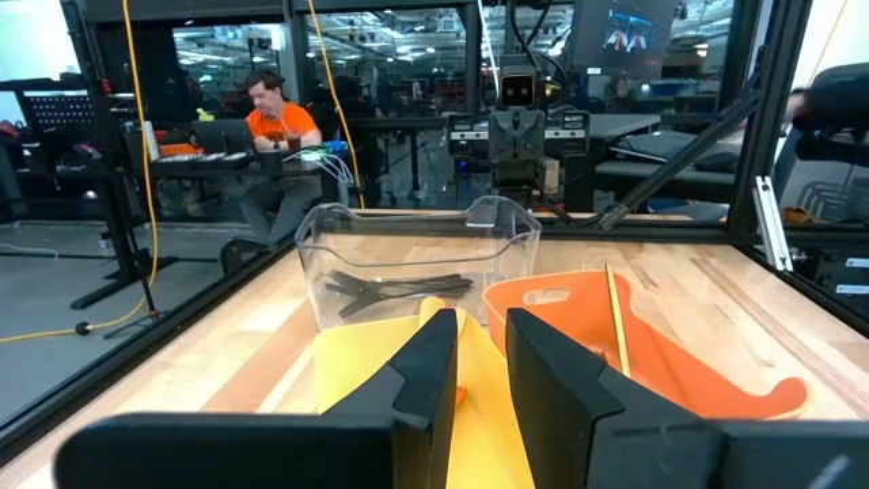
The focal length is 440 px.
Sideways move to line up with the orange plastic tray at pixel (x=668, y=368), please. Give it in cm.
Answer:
17.6 cm right
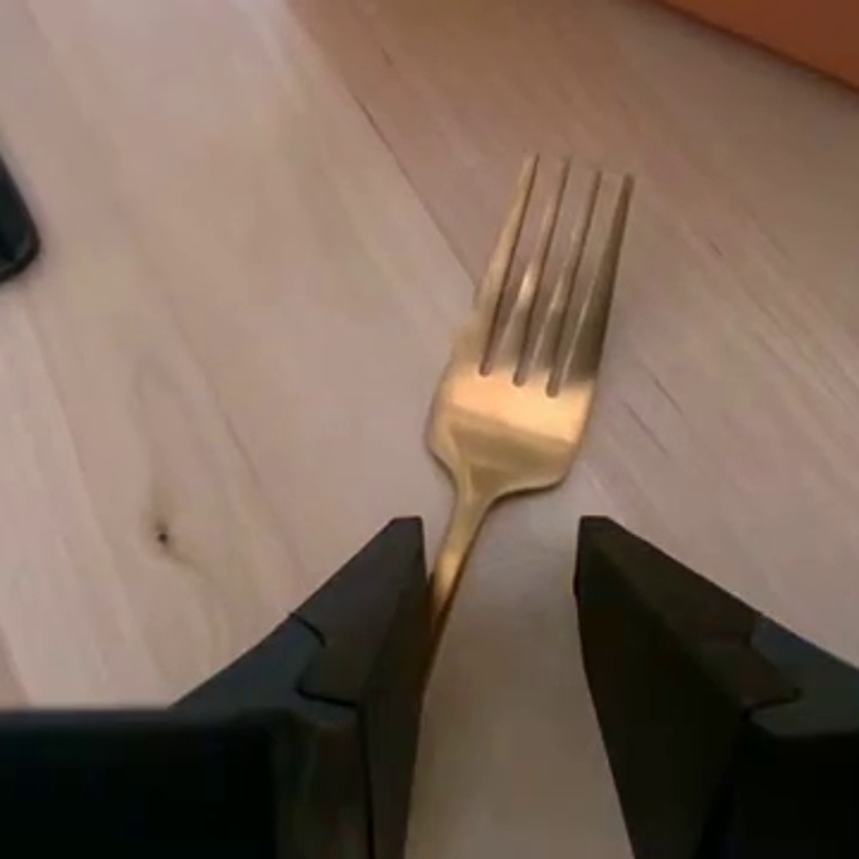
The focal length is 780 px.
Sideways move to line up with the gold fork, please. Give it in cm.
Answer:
0.4 cm right
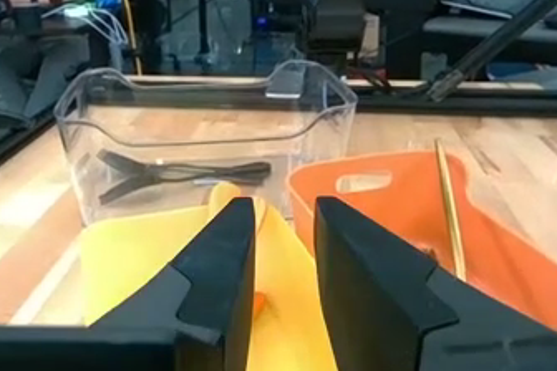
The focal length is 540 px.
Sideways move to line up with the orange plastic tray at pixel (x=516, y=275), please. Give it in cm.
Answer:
17.7 cm right
